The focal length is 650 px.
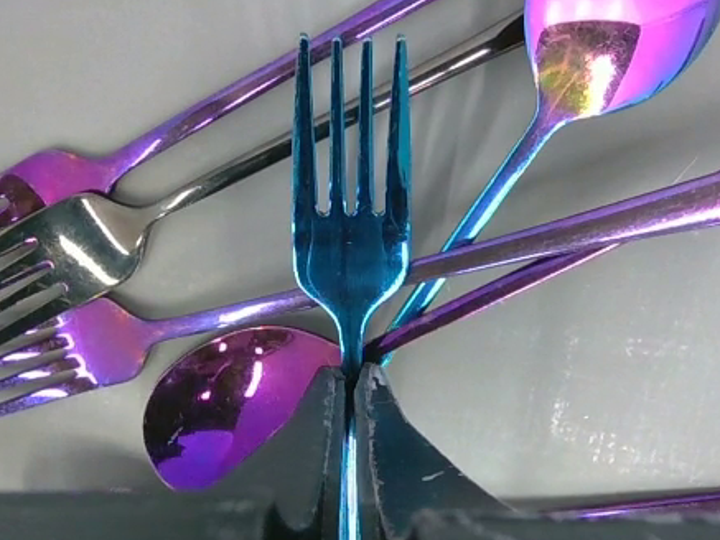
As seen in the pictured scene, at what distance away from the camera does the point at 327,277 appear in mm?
130

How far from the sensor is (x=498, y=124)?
0.143m

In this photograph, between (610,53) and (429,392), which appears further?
(429,392)

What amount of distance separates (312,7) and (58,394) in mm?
108

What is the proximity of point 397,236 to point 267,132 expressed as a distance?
0.040 m

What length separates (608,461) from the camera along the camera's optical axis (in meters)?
0.163

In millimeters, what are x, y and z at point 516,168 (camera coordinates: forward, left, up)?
(135, -32, 21)

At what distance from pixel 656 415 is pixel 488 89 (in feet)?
0.296

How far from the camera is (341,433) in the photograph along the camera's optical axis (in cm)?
10.1

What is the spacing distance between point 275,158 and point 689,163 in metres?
0.092

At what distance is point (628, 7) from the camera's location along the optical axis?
0.400 ft

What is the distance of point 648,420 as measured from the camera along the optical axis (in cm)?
16.0

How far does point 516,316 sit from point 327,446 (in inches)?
2.97

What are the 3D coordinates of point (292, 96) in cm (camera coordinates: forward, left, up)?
(14.3, 1.5, 3.8)

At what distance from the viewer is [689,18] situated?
0.123m

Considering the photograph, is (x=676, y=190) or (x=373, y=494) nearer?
(x=373, y=494)

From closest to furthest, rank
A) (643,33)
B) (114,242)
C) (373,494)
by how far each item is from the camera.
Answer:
(373,494)
(643,33)
(114,242)

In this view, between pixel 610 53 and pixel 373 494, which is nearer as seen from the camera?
pixel 373 494

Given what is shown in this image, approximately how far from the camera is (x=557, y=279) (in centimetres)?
15.2

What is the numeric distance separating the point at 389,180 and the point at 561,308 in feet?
0.182

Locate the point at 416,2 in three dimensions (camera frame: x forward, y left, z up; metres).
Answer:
(0.137, -0.012, 0.056)

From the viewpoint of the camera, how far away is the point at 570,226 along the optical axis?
135 millimetres

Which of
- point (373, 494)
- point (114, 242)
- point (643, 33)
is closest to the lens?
point (373, 494)
